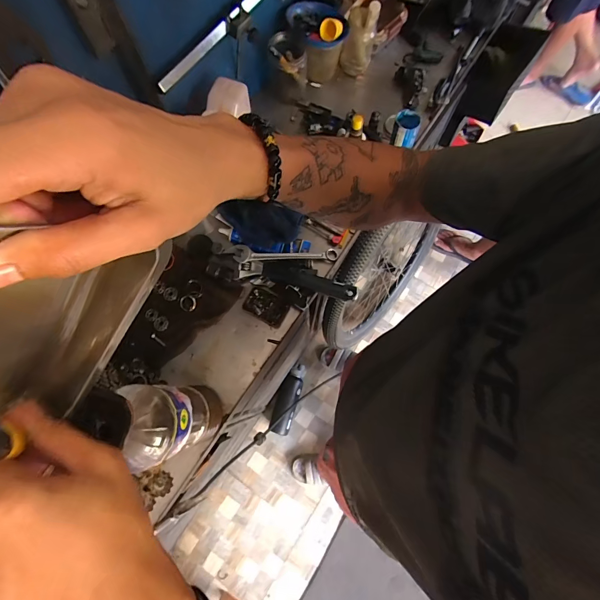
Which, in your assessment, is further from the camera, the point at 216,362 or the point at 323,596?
the point at 323,596

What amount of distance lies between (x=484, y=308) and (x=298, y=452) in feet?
4.475

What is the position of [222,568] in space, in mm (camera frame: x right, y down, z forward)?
(-320, 1113, 1381)

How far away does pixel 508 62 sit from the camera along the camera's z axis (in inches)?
41.25

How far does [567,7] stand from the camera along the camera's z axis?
4.811ft

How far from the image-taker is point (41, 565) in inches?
6.14

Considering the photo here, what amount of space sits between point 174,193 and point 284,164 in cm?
9.7

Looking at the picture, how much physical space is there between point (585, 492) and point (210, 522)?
1.617 m

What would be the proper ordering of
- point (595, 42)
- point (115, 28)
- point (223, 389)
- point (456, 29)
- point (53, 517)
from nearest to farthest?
point (53, 517) < point (115, 28) < point (223, 389) < point (456, 29) < point (595, 42)

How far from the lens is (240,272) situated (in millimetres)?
710

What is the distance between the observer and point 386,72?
2.920 ft

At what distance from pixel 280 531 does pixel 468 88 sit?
5.854ft

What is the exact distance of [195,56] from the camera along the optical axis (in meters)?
0.620

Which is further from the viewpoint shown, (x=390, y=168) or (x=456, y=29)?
(x=456, y=29)

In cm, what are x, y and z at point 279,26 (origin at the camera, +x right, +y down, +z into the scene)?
(-4.6, -61.9, 75.4)

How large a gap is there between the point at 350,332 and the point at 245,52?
1.012m

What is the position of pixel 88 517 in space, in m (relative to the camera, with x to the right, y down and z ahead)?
(-0.111, 0.114, 0.174)

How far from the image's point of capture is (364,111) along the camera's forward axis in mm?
884

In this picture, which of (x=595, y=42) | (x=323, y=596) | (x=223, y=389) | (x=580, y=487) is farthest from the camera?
(x=595, y=42)

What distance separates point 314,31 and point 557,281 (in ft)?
2.661

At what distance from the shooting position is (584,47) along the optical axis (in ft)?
5.731

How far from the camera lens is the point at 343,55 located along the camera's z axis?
84.8 centimetres

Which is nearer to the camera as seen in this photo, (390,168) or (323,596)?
(390,168)
